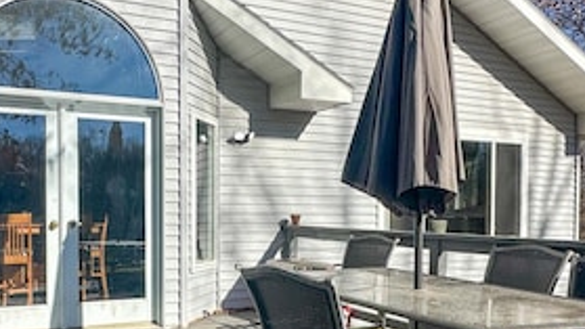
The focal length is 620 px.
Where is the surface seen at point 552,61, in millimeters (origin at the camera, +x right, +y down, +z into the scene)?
(3495, -1366, 9571)

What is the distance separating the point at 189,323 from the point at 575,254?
3516 mm

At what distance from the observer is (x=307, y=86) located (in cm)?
698

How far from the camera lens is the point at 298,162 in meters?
8.04

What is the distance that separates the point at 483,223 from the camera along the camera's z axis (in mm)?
9554

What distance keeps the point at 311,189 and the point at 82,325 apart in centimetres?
357

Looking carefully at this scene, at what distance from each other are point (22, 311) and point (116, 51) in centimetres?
263

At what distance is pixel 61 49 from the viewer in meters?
5.63

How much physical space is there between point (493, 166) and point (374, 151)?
6.61 m

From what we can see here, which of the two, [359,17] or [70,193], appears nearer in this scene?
[70,193]

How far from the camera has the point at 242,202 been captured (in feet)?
24.8

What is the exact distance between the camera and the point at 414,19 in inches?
137

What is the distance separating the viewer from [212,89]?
7083mm

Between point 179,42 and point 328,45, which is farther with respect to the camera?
point 328,45

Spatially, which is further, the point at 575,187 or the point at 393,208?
the point at 575,187

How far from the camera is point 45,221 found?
17.9 ft

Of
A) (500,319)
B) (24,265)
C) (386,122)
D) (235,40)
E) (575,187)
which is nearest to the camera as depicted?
(500,319)

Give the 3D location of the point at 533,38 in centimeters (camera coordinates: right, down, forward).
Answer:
(316, -165, 933)

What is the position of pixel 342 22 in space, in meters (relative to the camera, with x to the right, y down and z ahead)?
(0.61, -1.88, 8.81)

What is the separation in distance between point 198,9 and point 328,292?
4.78 meters

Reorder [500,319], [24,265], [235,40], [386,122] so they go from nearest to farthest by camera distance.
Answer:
[500,319] → [386,122] → [24,265] → [235,40]

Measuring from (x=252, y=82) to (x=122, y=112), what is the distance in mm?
2099

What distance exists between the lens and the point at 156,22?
612cm
